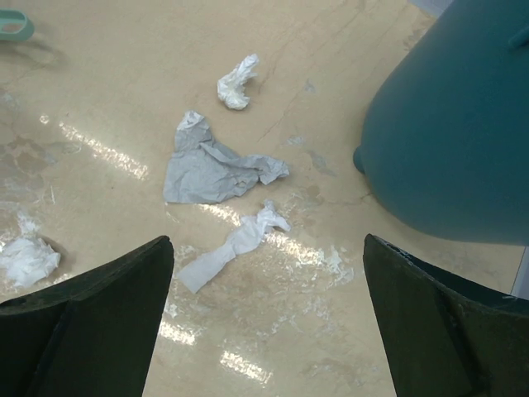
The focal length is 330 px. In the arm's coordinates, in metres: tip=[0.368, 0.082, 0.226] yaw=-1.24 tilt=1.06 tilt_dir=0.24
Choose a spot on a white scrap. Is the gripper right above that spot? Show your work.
White scrap: pixel (245, 239)
Going straight down, the gripper lands at: (240, 253)
Offset right in the picture ≈ 0.004 m
Offset up in the picture ≈ 0.015 m
Picture right, in the arm's axes = (cos(yaw), sin(yaw)) = (cos(-1.24), sin(-1.24)) = (0.325, -0.946)
Picture up, in the arm's axes = (-sin(yaw), cos(yaw)) = (0.946, 0.325)
Move = offset right × picture right + offset up × picture up = 0.004 × (0.325, -0.946) + 0.015 × (0.946, 0.325) = (0.015, 0.001) m
Target = tip + move = (0.368, 0.082) + (0.015, 0.001) = (0.383, 0.083) m
Length of the move = √(0.015² + 0.001²) = 0.015 m
Lined up (within 0.02 m)? 0.015 < 0.02, so yes
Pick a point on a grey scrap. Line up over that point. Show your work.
Grey scrap: pixel (207, 173)
Going straight down, the gripper lands at: (240, 253)
Offset right in the picture ≈ -0.038 m
Offset up in the picture ≈ 0.086 m
Picture right, in the arm's axes = (cos(yaw), sin(yaw)) = (cos(-1.24), sin(-1.24)) = (0.325, -0.946)
Picture up, in the arm's axes = (-sin(yaw), cos(yaw)) = (0.946, 0.325)
Move = offset right × picture right + offset up × picture up = -0.038 × (0.325, -0.946) + 0.086 × (0.946, 0.325) = (0.069, 0.064) m
Target = tip + move = (0.368, 0.082) + (0.069, 0.064) = (0.437, 0.146) m
Length of the move = √(0.069² + 0.064²) = 0.094 m
Lined up to begin with (within 0.02 m)? 0.094 ≥ 0.02, so no
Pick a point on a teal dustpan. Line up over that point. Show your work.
Teal dustpan: pixel (17, 28)
Going straight down, the gripper lands at: (240, 253)
Offset right in the picture ≈ -0.222 m
Offset up in the picture ≈ 0.214 m
Picture right, in the arm's axes = (cos(yaw), sin(yaw)) = (cos(-1.24), sin(-1.24)) = (0.325, -0.946)
Picture up, in the arm's axes = (-sin(yaw), cos(yaw)) = (0.946, 0.325)
Move = offset right × picture right + offset up × picture up = -0.222 × (0.325, -0.946) + 0.214 × (0.946, 0.325) = (0.130, 0.280) m
Target = tip + move = (0.368, 0.082) + (0.130, 0.280) = (0.498, 0.362) m
Length of the move = √(0.130² + 0.280²) = 0.309 m
Lined up to begin with (within 0.02 m)? 0.309 ≥ 0.02, so no
